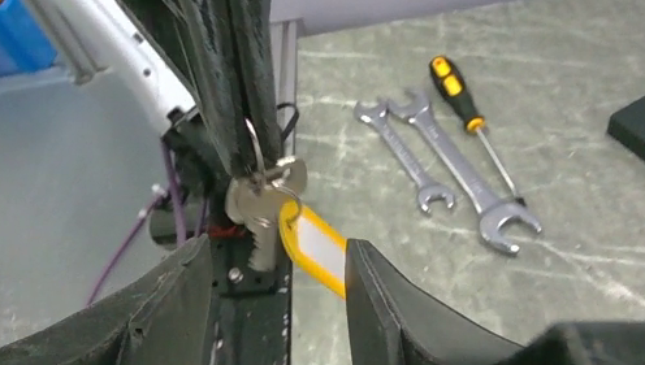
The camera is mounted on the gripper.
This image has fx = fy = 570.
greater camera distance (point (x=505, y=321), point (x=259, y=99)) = Point (x=505, y=321).
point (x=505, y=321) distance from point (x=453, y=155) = 173 millimeters.
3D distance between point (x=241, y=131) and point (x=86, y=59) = 695 millimeters.
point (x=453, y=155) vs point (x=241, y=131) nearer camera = Point (x=241, y=131).
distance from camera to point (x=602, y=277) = 456 millimeters.
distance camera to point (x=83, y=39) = 733 millimeters.
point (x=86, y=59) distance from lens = 746 millimeters.
